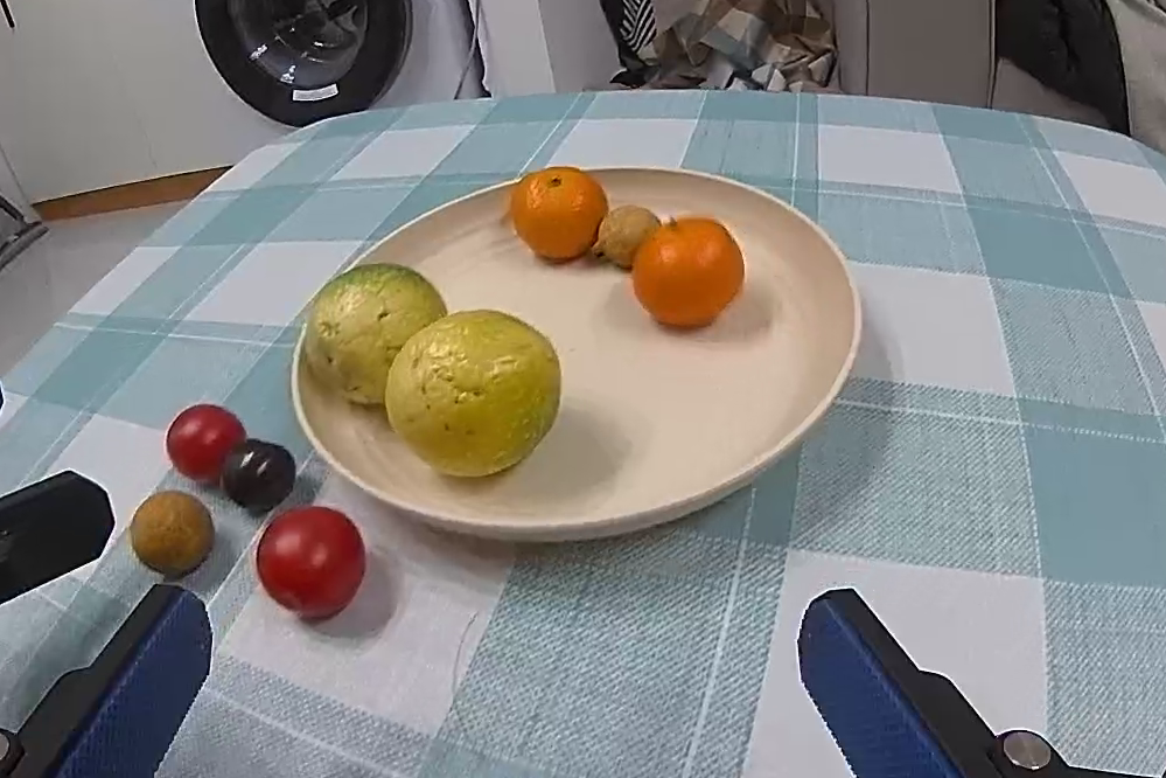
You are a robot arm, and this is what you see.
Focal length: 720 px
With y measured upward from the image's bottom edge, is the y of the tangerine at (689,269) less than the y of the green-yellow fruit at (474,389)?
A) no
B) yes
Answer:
A) no
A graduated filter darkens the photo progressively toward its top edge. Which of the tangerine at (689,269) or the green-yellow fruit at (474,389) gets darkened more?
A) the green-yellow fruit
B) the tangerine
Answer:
B) the tangerine
